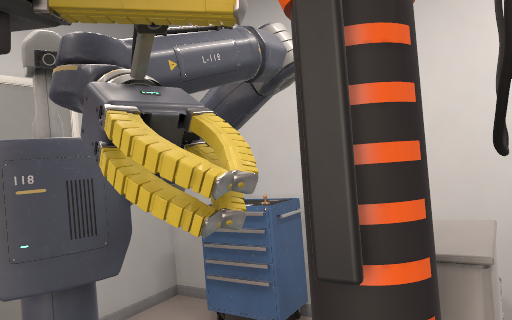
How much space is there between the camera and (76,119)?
3.073 metres

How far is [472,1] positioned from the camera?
7.723 feet

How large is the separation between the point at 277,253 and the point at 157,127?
252.6 cm

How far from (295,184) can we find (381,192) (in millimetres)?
3013

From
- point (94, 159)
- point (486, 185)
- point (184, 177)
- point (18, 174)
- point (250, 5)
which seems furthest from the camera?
point (250, 5)

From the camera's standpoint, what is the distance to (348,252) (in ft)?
0.283

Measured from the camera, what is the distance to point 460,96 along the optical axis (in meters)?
2.411

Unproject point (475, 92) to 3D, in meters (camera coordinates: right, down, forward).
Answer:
(1.383, -0.425, 2.365)

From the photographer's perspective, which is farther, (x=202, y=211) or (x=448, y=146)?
(x=448, y=146)

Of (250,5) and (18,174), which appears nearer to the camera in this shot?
(18,174)

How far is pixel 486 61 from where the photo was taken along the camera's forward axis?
2326 mm

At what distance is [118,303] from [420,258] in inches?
143.38

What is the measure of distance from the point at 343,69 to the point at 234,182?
0.528ft

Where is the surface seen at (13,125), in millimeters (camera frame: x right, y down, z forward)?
(-1735, -247, 2686)

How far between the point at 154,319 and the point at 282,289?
4.203 feet

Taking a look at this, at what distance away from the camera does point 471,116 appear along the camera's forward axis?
238.2cm

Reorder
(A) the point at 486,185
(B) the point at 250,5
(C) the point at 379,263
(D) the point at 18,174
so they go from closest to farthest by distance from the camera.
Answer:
(C) the point at 379,263 → (D) the point at 18,174 → (A) the point at 486,185 → (B) the point at 250,5

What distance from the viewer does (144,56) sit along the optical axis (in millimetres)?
307

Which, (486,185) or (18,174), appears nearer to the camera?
(18,174)

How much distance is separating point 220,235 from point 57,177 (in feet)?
7.435

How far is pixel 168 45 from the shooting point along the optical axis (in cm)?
42.5

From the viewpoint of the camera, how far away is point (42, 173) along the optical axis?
2.421 ft

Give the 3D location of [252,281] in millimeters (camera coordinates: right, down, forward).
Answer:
(-26, 892, 2754)
